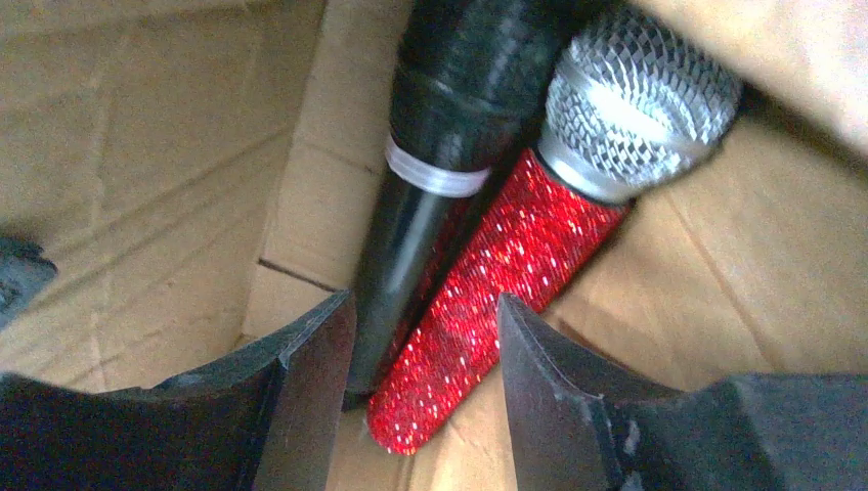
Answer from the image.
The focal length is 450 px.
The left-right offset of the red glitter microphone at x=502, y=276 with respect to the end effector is 27 mm to the right.
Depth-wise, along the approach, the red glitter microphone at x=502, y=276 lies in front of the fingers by 11 mm.
